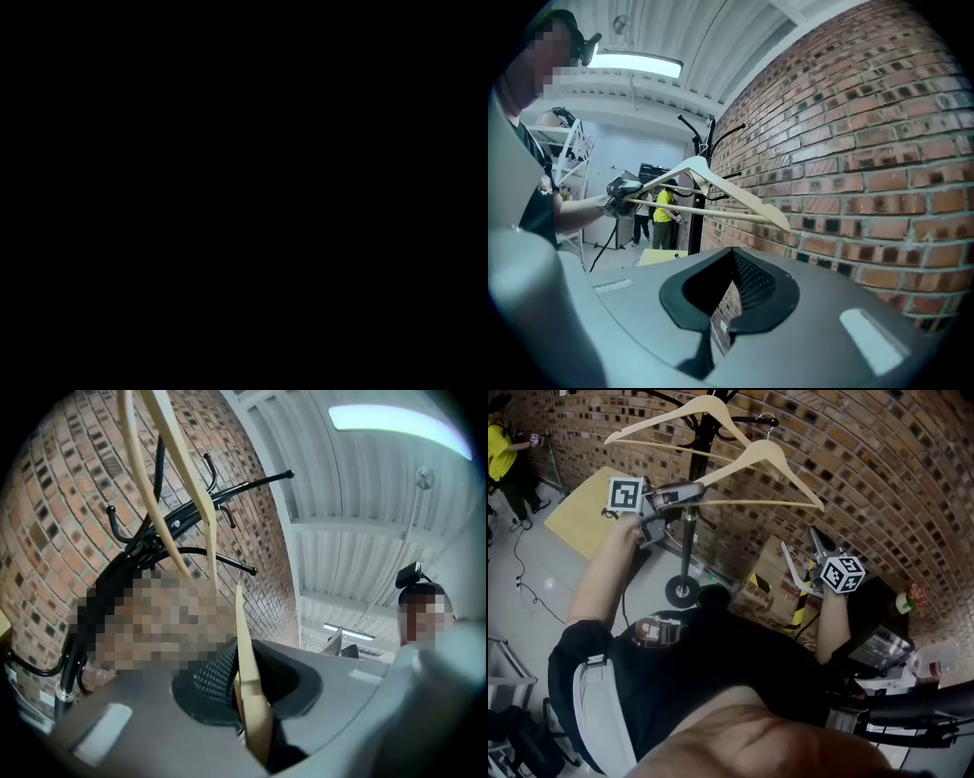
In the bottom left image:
The point at (x=243, y=521) and the point at (x=308, y=554): how much farther off is the second one? Use centimeters. Number only.
Answer:
95.9
The point at (x=248, y=499) and the point at (x=282, y=584): how much farther off is the second one? Use centimeters. Number only.
Answer:
69.3
The point at (x=243, y=503) and the point at (x=312, y=622): how much farther off is the second one? Use centimeters. Number only.
Answer:
251.4
